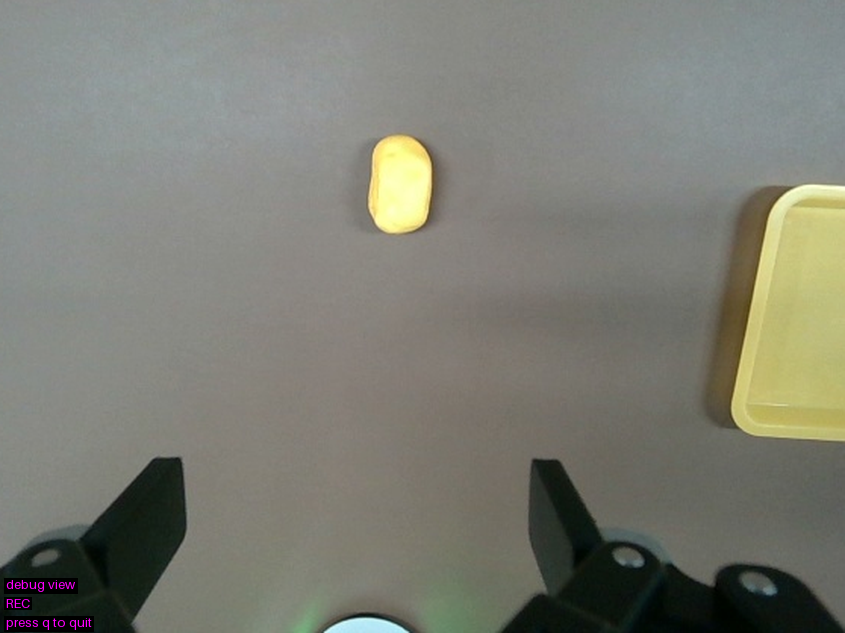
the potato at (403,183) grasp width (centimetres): 5.9
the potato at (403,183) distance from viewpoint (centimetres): 53.7
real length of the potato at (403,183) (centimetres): 9.4
